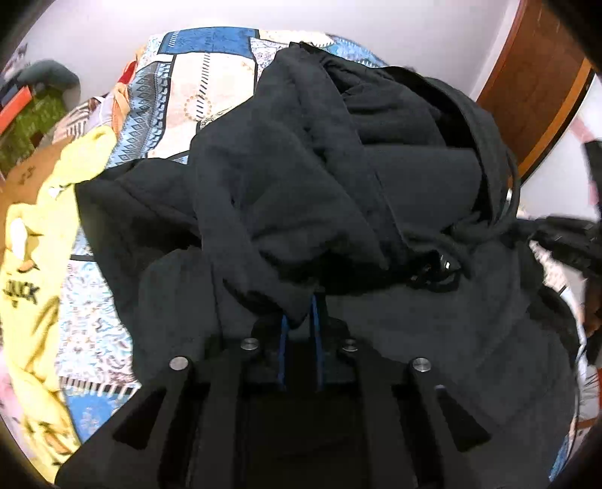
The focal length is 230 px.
Question: Where in the image do you see a large black hoodie, and how far from the camera (in cm)?
Answer: (376, 211), 10.0 cm

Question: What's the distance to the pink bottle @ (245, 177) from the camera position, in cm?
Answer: I can't tell, because I don't see any pink bottle.

